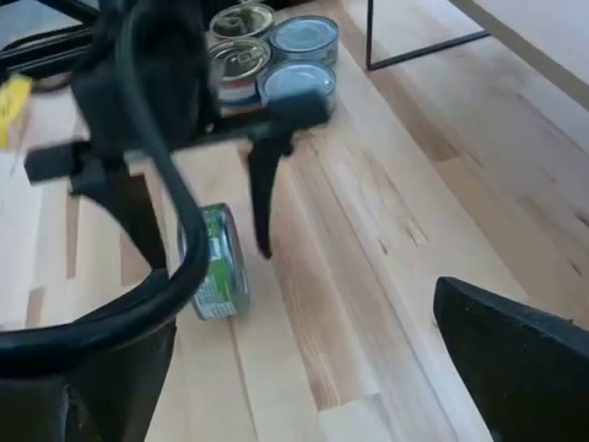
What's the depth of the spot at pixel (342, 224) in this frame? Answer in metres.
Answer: Close to 0.360 m.
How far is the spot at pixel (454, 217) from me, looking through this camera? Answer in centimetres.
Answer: Its depth is about 35.2 cm.
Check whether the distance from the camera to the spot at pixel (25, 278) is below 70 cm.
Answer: Yep.
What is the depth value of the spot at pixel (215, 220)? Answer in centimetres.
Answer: 26.3 cm, roughly.
